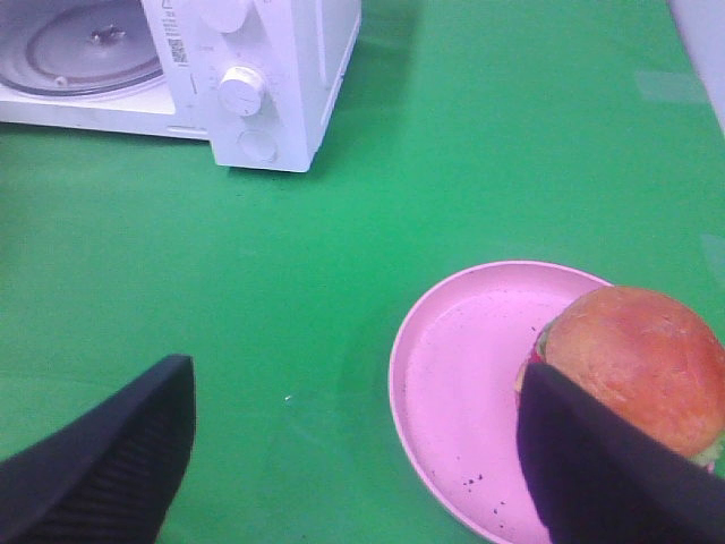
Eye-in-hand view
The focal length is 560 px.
* **finger alignment to the white microwave at pixel <273, 79>:** left: 64 mm, then up: 38 mm
* **side offset the pink plate at pixel <465, 387>:** right: 78 mm
* **gripper tip distance to the burger at pixel <640, 367>:** 244 mm
